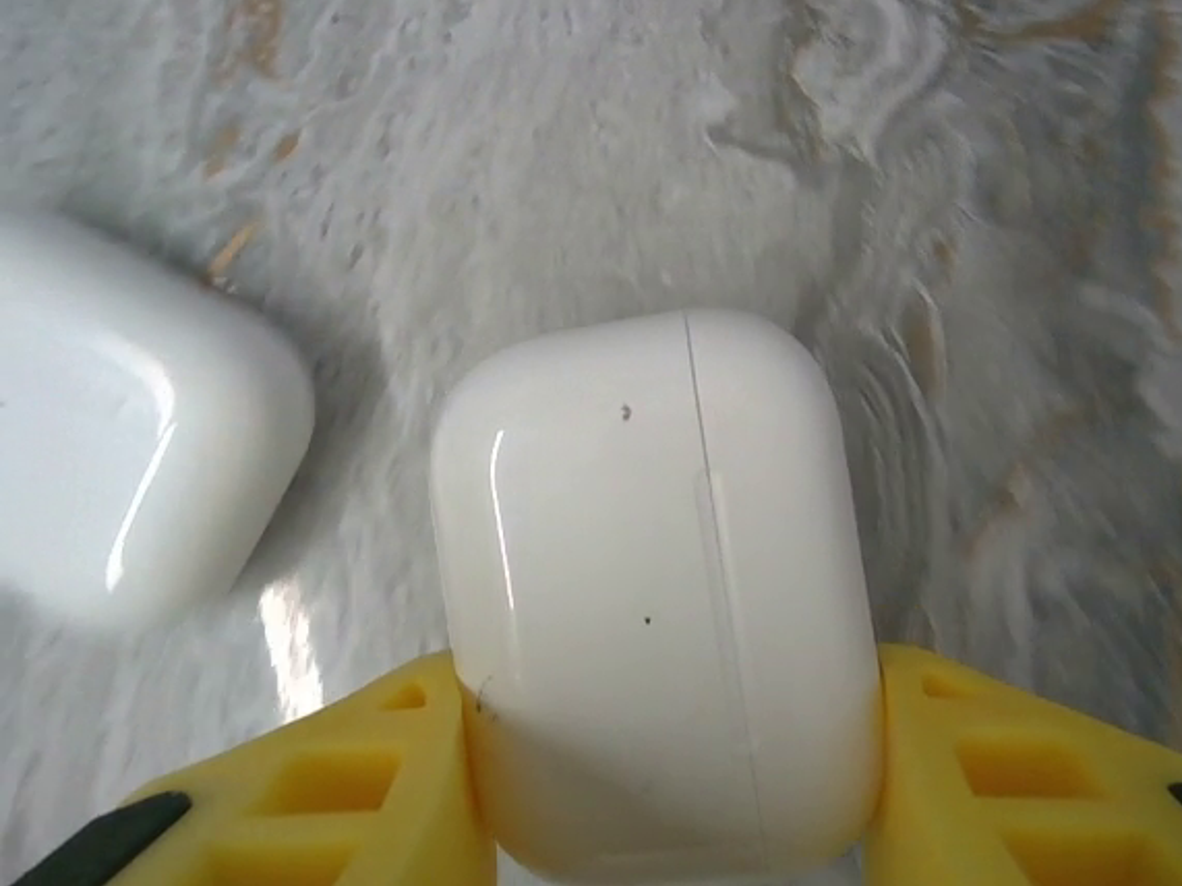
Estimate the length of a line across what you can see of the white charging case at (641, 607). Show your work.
Actual span ≈ 4.0 cm
Endpoints: (452, 638), (861, 573)
Apparent span = √((861 − 452)² + (638 − 573)²) = 414 px
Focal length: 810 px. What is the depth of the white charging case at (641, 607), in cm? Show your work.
Depth = focal length × actual span / apparent span = 810 × 4.0 / 414 = 7.8 cm
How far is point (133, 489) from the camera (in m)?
0.10
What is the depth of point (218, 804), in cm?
6.2
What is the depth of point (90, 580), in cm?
9.7
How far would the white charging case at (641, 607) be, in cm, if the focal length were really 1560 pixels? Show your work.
Depth = focal length × actual span / apparent span = 1560 × 4.0 / 414 = 15.1 cm
